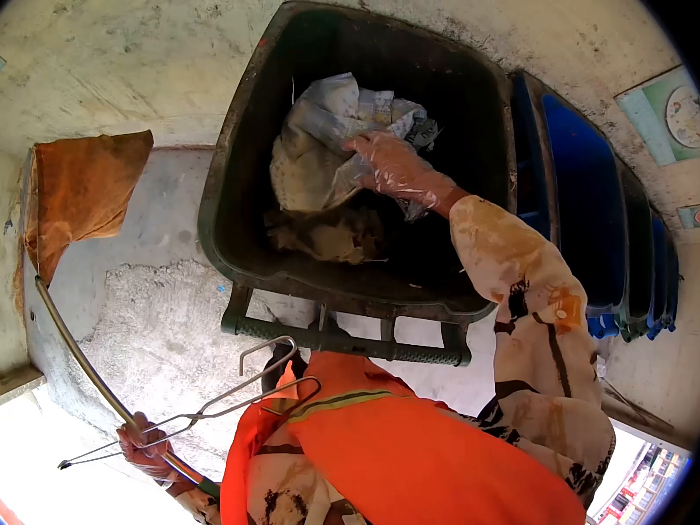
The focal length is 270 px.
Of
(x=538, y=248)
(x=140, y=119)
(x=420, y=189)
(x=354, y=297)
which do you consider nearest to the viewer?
(x=538, y=248)

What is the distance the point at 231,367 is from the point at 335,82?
1.426 metres

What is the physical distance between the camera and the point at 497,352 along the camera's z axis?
0.290 meters

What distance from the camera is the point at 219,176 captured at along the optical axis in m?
0.364

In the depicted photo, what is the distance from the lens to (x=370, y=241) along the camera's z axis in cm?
95.3

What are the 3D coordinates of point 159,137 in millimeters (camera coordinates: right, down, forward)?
(-994, -679, 1052)

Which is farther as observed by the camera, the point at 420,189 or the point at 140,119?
the point at 140,119

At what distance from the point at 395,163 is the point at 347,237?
1.603 feet

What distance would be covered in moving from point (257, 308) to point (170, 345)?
59.1cm

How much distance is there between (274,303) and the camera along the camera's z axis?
139.5 centimetres

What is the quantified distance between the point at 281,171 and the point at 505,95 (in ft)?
1.954

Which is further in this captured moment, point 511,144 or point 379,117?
point 379,117

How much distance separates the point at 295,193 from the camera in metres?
0.630

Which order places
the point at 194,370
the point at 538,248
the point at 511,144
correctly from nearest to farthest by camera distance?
1. the point at 538,248
2. the point at 511,144
3. the point at 194,370

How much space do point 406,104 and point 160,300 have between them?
5.017ft

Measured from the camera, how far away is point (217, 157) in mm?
363

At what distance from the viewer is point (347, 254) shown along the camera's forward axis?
0.803 metres

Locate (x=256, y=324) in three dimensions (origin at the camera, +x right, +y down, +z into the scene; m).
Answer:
(-0.128, 0.087, 0.351)

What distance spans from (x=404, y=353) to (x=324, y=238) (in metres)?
0.483

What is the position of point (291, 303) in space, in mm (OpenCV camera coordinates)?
(-308, 216, 1397)

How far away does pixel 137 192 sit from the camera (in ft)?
3.896

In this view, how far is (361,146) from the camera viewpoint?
376 mm
